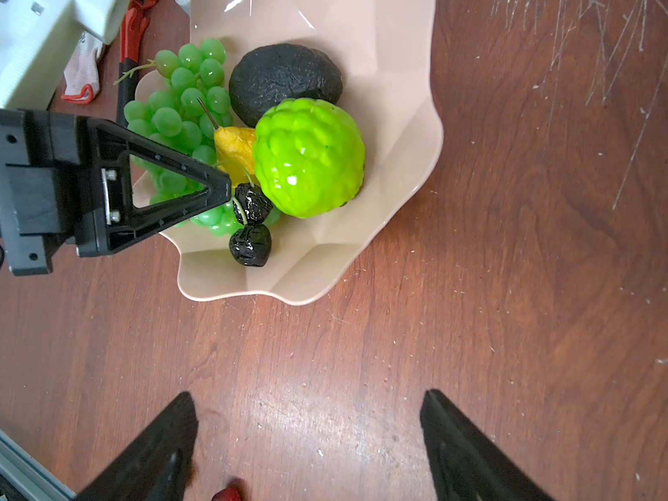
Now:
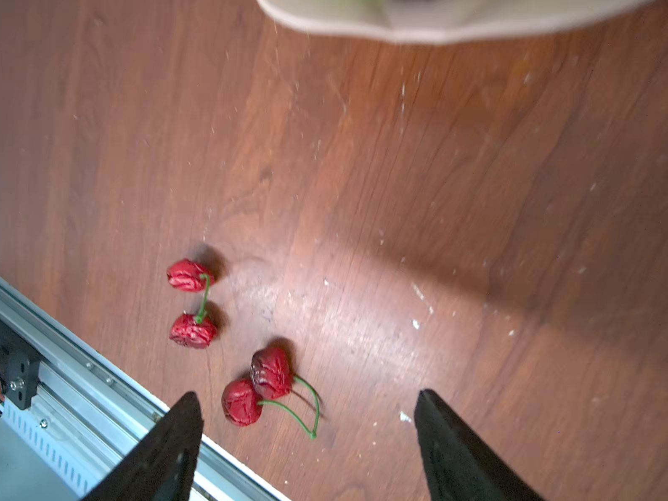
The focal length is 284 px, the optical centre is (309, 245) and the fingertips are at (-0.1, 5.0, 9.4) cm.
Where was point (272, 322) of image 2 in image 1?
[227, 464]
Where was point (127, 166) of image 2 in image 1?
[125, 349]
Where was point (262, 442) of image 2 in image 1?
out of view
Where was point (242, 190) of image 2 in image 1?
[200, 361]
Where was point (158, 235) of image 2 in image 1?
[146, 401]
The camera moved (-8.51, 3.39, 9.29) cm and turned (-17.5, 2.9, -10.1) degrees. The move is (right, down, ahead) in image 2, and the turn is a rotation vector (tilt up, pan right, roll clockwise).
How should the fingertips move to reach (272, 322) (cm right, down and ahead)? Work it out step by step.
Same point in image 1: (227, 464)
Lens distortion: small
Corrected for the turn = (227, 464) rotated by (17.5, -2.9, 10.1) degrees = (200, 336)
Disparity in x = 200 - 272 = -72 px
Pixels from centre = 200 - 309 = -109 px
Depth = (focal length · move right - pixels from centre · move ahead) / disparity = (284 · (-8.51) - (-109) · 9.29) / (-72) = (-2416.84 - (-1012.61)) / (-72) = -1404.23 / (-72) = 19.5 cm
Right of the camera ≈ -2.5 cm
Down from the camera ≈ 5.0 cm
From the fingertips = (right, down, depth) - fingertips = (-2.5, 5.0, 19.5) - (-0.1, 5.0, 9.4) = (-2.4, 0.0, 10.1) cm
Between the fingers? no
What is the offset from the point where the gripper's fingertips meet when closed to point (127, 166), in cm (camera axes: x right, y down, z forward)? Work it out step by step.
Same point in image 1: (125, 349)
Lens distortion: small, but non-square pixels can throw off triangulation
Estimated depth ≈ 23.7 cm
Right of the camera ≈ -15.2 cm
Down from the camera ≈ -6.2 cm
From the fingertips = (right, down, depth) - fingertips = (-15.2, -6.2, 23.7) - (-0.1, 5.0, 9.4) = (-15.1, -11.2, 14.3) cm
Between the fingers? no
